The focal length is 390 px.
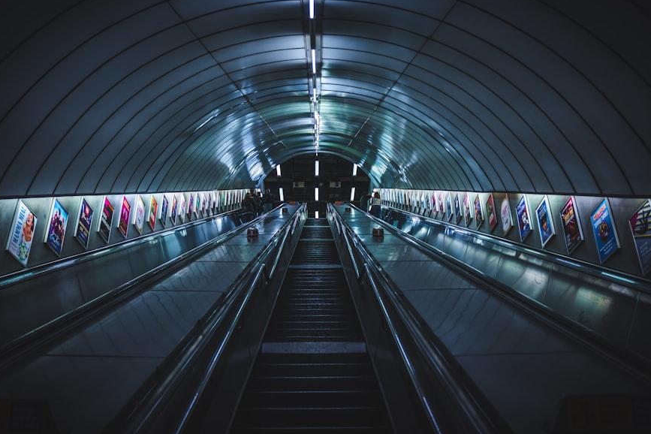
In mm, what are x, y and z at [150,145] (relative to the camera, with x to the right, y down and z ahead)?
(-6296, -2584, 14045)

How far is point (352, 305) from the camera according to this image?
808cm

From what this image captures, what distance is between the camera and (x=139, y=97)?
10575 mm

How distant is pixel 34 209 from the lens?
1020 cm

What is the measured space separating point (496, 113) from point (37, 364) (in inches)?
455

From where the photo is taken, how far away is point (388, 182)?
145ft

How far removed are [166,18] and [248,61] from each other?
157 inches

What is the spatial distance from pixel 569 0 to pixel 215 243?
30.2 feet

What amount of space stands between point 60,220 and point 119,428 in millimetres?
11146

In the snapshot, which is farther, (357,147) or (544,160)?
(357,147)

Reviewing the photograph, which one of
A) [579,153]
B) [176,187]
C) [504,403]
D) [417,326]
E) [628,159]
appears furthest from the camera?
[176,187]

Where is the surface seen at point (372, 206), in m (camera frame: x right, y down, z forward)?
(4.03, -0.94, 33.56)

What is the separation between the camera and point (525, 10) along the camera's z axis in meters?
6.77

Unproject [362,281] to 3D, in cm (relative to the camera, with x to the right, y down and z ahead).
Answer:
(64, 112, 692)

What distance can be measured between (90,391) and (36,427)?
2.23 ft

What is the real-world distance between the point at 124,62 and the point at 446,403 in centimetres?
913

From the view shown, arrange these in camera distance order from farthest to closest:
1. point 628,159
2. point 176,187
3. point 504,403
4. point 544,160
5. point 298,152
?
1. point 298,152
2. point 176,187
3. point 544,160
4. point 628,159
5. point 504,403

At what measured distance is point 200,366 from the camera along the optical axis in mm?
3358

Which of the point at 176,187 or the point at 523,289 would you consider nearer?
the point at 523,289

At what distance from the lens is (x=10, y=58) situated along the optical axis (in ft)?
20.3

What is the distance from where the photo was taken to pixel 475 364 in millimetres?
3286

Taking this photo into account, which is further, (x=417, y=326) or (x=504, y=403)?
(x=417, y=326)

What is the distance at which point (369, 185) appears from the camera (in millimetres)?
58927
